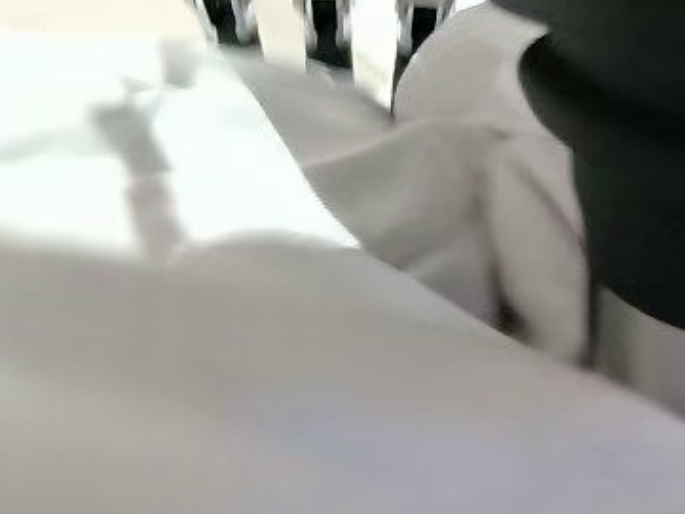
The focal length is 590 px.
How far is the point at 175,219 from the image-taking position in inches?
5.32

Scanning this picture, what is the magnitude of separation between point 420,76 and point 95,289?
8.8 centimetres

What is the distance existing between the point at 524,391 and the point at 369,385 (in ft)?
0.102

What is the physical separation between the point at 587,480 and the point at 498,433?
15 millimetres

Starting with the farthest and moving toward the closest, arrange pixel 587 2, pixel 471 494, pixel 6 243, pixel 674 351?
pixel 6 243, pixel 471 494, pixel 674 351, pixel 587 2

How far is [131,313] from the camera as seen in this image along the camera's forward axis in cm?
13.2

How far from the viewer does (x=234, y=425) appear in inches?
4.47

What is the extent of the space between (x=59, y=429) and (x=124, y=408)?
12mm

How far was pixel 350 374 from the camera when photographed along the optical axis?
0.113 meters

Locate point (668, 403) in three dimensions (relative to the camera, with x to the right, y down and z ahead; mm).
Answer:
(43, 19, 78)

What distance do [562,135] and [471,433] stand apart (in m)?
0.058

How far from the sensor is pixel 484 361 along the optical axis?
98 mm

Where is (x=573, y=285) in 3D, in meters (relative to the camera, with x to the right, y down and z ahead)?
(0.034, 0.004, 0.086)

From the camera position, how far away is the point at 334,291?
0.115 m

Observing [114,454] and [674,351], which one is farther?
[114,454]

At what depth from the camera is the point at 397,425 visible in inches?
4.25

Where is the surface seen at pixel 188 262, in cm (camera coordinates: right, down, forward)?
(-3.2, 0.1, 12.4)

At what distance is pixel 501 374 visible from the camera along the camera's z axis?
0.095 m

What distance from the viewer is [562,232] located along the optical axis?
0.089 metres

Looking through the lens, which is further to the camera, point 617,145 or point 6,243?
point 6,243

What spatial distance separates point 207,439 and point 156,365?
2.0cm

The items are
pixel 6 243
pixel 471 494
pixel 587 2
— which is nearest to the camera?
pixel 587 2

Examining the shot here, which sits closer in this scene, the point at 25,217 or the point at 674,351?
the point at 674,351
